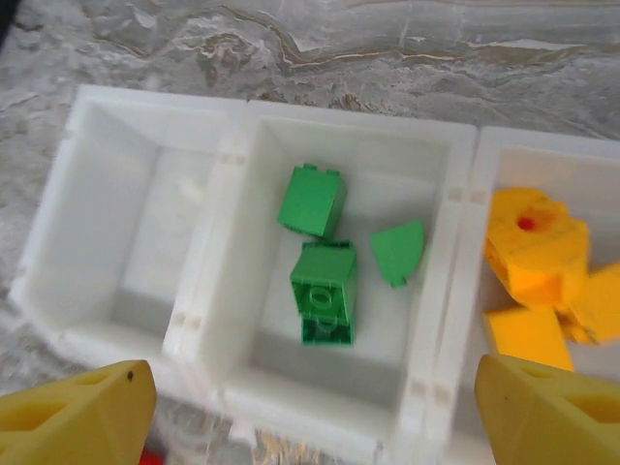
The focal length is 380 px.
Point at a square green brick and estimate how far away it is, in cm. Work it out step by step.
Pixel: (311, 210)
Edge pixels: (303, 233), (323, 173)
Size in the image = √((323 - 303)² + (233 - 173)²) = 63 px
Real size ≈ 4.0 cm
Depth = focal length × real size / size in the image = 380 × 4.0 / 63 = 24.1 cm
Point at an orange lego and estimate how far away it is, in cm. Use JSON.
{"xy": [537, 249], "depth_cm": 18.4}
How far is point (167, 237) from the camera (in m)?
0.294
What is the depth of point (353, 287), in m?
0.226
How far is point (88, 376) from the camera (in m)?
0.081
